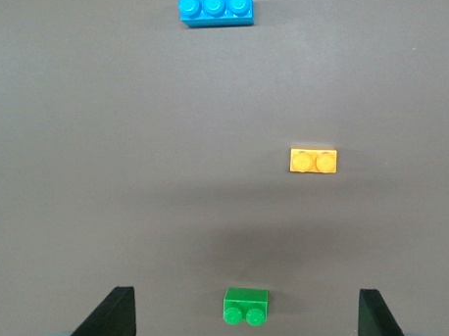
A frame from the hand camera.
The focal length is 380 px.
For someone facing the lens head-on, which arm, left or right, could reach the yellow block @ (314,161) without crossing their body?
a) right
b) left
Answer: b
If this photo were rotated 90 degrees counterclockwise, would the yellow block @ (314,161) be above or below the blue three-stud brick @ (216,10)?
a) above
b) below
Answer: a
